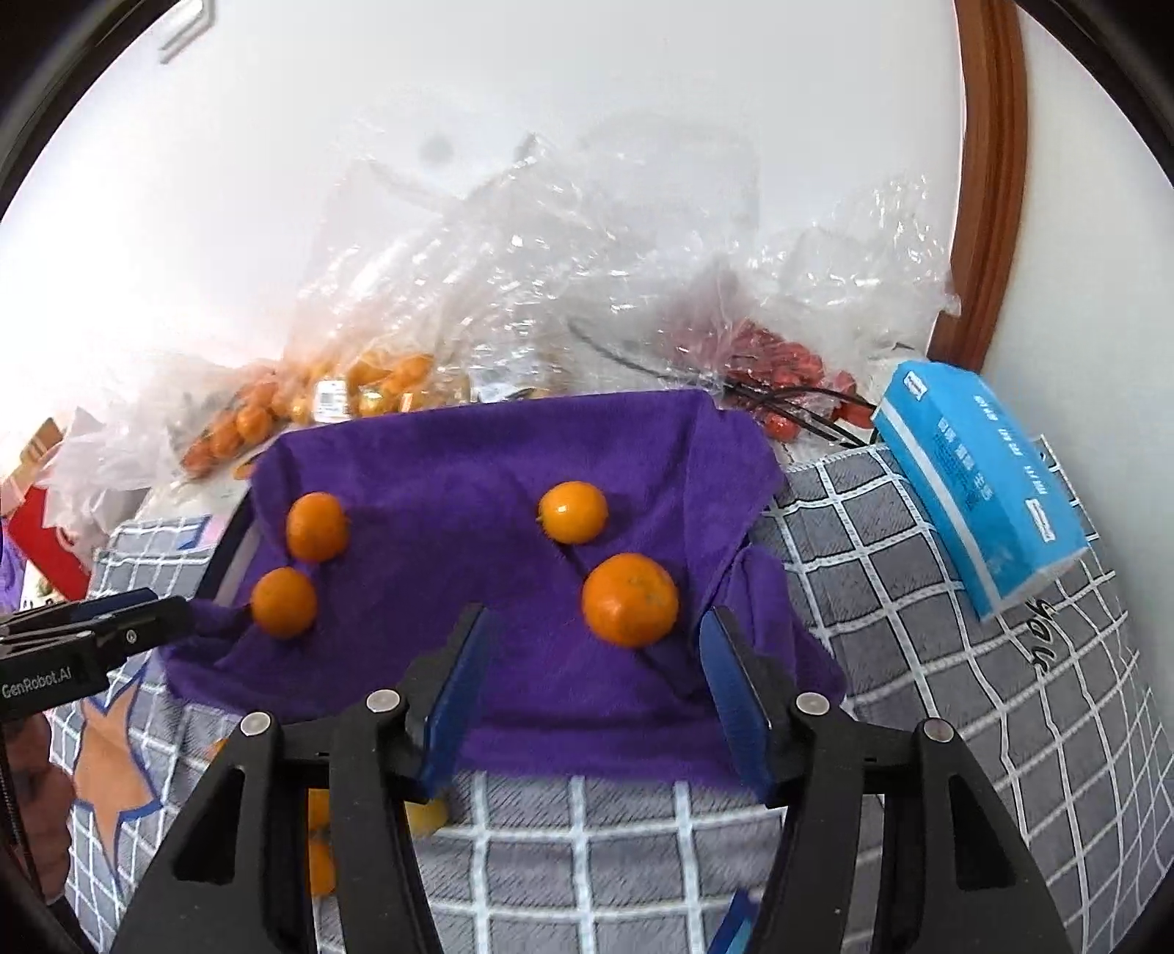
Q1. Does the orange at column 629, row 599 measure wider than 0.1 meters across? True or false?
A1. False.

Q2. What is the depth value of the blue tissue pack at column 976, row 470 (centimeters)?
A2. Close to 17.5 centimeters.

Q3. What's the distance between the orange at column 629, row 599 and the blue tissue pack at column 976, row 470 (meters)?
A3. roughly 0.194 meters

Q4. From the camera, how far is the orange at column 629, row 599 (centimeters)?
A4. Around 18.5 centimeters.

